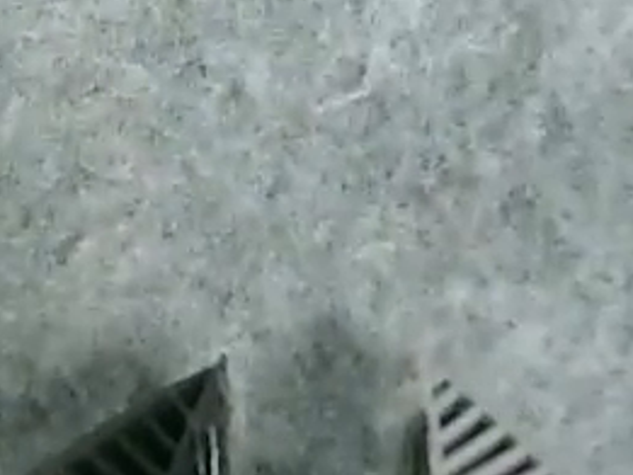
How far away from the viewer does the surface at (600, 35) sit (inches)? 5.2 inches
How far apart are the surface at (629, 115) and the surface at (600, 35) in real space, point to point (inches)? 0.4 inches
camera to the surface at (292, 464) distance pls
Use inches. 5.4 inches
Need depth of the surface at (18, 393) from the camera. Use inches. 5.9 inches
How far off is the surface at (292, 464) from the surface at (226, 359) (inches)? 0.6 inches
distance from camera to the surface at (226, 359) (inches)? 5.5 inches
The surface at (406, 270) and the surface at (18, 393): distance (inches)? 2.2 inches
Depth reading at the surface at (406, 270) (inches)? 5.4 inches
